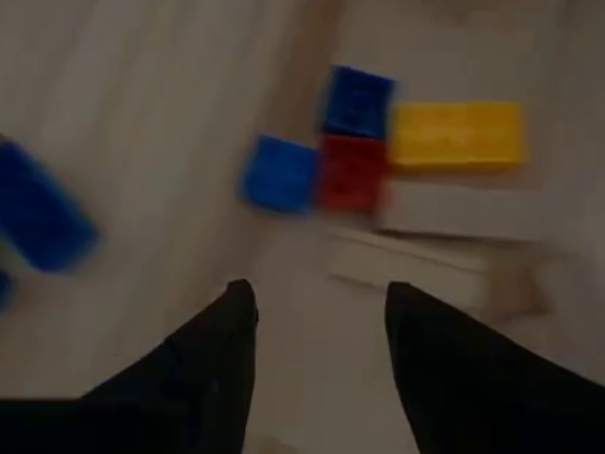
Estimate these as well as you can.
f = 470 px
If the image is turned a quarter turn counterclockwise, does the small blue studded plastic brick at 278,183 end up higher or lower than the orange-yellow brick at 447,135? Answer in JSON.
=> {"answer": "lower"}
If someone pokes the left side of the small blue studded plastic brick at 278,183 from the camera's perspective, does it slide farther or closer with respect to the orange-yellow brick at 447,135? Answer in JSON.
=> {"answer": "closer"}
